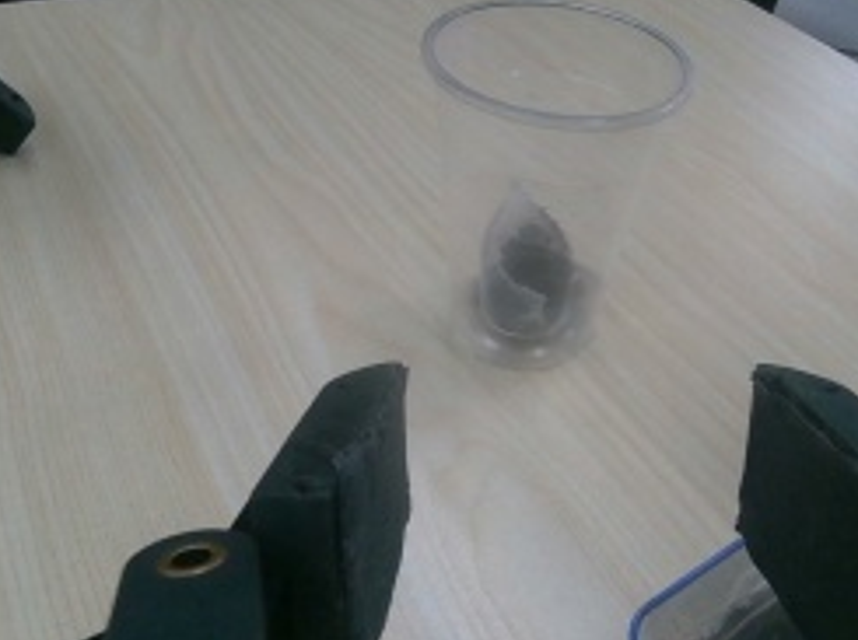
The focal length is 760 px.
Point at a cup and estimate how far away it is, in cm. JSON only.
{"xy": [562, 78], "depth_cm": 22.7}
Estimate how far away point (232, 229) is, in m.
0.280
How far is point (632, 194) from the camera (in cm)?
20.6
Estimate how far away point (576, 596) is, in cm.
19.4
